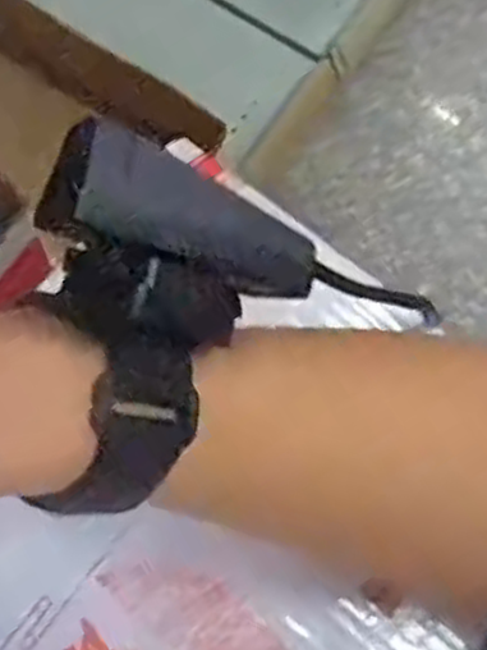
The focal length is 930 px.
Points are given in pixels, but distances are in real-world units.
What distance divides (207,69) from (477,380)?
607mm

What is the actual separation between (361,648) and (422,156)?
0.736m

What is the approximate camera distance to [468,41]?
1068 mm

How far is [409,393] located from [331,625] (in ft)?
0.365

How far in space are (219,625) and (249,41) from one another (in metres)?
0.618

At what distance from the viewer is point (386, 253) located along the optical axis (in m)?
0.955

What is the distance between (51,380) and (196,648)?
188mm

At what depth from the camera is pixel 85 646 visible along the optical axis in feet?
1.203

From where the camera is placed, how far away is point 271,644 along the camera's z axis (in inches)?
14.89

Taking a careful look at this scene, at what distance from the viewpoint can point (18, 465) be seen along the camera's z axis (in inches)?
8.61

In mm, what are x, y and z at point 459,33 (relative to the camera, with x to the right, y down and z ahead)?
(249, -336, 1065)

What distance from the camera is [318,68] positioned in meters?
0.859

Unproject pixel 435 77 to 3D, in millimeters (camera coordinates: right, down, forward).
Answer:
(217, -282, 1052)

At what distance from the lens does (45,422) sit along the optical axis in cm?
22.3

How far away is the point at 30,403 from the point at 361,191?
2.490 feet

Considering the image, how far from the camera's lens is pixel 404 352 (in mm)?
314

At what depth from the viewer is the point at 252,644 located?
377 millimetres

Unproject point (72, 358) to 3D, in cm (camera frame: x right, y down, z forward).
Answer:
(-4.2, 0.8, 22.7)
